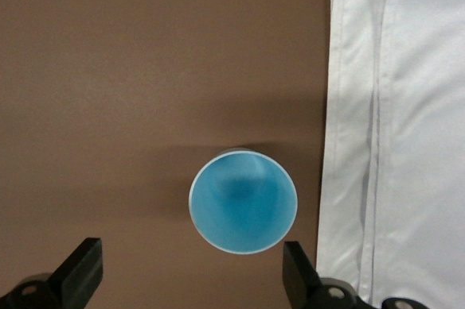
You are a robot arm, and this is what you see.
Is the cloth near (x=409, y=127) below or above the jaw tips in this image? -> above
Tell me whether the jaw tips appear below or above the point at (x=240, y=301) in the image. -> above
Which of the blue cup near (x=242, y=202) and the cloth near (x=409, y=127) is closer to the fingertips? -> the blue cup
